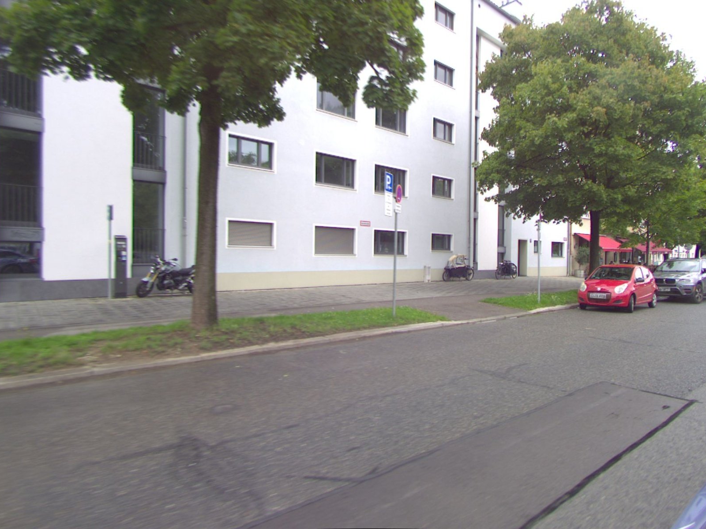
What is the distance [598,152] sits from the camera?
1457 centimetres

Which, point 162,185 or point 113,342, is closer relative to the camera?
point 113,342

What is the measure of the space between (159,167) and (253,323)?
8.12 meters

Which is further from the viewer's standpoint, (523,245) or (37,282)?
(523,245)

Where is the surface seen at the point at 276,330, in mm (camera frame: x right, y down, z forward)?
(-1439, 1194, 8340)

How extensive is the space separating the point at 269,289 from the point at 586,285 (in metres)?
10.5

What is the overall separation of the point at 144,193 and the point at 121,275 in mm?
4421

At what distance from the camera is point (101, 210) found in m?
13.2

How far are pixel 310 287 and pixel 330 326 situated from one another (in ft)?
25.2

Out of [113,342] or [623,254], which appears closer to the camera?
[113,342]

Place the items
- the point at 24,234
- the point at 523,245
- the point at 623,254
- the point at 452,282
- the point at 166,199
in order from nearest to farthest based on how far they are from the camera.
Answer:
the point at 24,234
the point at 166,199
the point at 452,282
the point at 523,245
the point at 623,254

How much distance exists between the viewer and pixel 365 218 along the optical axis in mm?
19206

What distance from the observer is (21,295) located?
11802mm

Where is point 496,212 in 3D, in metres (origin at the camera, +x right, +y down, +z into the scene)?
(8.81, -3.06, 26.47)

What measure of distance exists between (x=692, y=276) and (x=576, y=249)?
17290 mm

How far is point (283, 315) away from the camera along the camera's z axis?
30.9 ft

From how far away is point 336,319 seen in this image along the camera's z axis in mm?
9739

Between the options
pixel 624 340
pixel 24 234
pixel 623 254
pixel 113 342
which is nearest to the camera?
pixel 113 342

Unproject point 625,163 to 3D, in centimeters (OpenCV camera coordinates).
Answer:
(925, -329, 1441)

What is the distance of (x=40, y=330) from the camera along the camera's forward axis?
7.95m

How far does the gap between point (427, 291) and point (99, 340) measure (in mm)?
11493

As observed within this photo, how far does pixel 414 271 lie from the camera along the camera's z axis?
2138 centimetres

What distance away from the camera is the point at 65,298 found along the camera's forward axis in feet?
39.1
